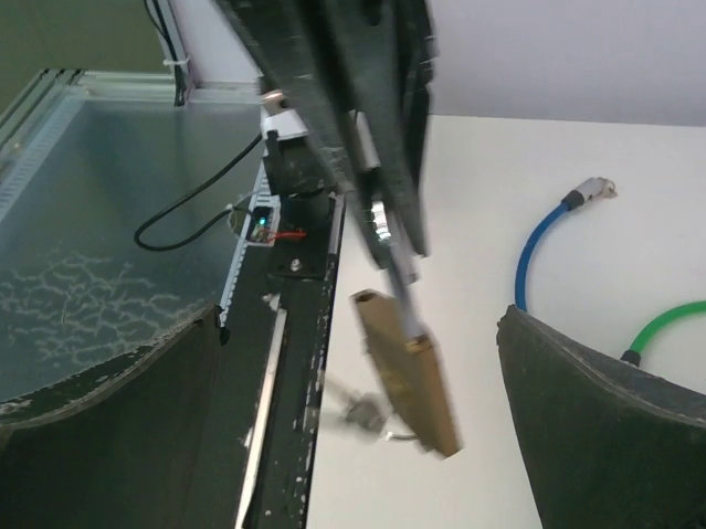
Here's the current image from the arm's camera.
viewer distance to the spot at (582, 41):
0.723 m
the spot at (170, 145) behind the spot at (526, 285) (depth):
0.171 m
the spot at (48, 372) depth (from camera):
0.517 m
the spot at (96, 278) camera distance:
0.592 m
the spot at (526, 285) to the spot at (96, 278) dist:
0.527 m
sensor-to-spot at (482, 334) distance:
0.536 m
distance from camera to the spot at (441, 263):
0.598 m
